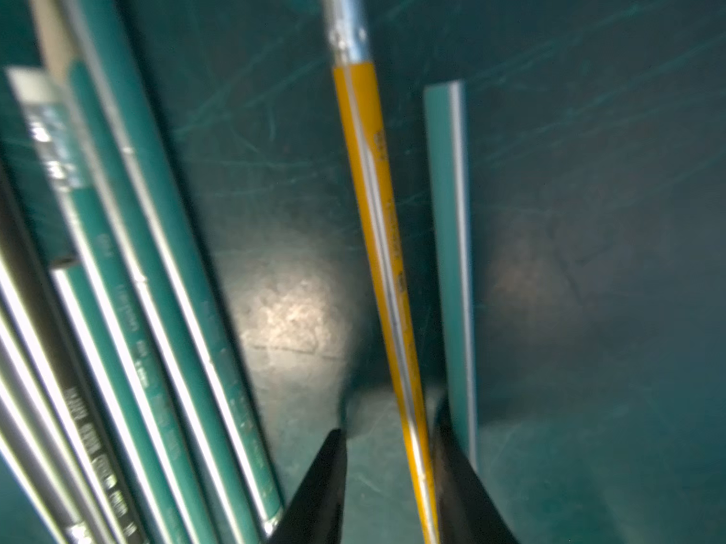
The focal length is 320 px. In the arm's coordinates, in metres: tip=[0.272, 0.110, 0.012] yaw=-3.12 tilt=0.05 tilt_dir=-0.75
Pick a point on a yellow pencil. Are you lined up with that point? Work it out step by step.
Yellow pencil: pixel (372, 198)
Going straight down, the gripper lands at: (399, 445)
Error right in the picture ≈ -0.006 m
Error up in the picture ≈ 0.072 m
Picture right, in the arm's axes = (cos(yaw), sin(yaw)) = (cos(-3.12), sin(-3.12)) = (-1.000, -0.022)
Picture up, in the arm's axes = (-sin(yaw), cos(yaw)) = (0.022, -1.000)
Move = error right * picture right + error up * picture up = -0.006 * (-1.000, -0.022) + 0.072 * (0.022, -1.000) = (0.008, -0.072) m
Target = tip + move = (0.272, 0.110) + (0.008, -0.072) = (0.280, 0.038) m
Distance to move = sqrt(0.008^2 + (-0.072)^2) = 0.072 m
Lined up (within 0.02 m)? 0.072 >= 0.02, so no
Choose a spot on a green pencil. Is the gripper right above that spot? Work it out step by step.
Green pencil: pixel (451, 248)
Going straight down, the gripper lands at: (399, 445)
Error right in the picture ≈ 0.009 m
Error up in the picture ≈ 0.062 m
Picture right, in the arm's axes = (cos(yaw), sin(yaw)) = (cos(-3.12), sin(-3.12)) = (-1.000, -0.022)
Picture up, in the arm's axes = (-sin(yaw), cos(yaw)) = (0.022, -1.000)
Move = error right * picture right + error up * picture up = 0.009 * (-1.000, -0.022) + 0.062 * (0.022, -1.000) = (-0.008, -0.062) m
Target = tip + move = (0.272, 0.110) + (-0.008, -0.062) = (0.264, 0.048) m
Distance to move = sqrt((-0.008)^2 + (-0.062)^2) = 0.063 m
Lined up (within 0.02 m)? 0.063 >= 0.02, so no
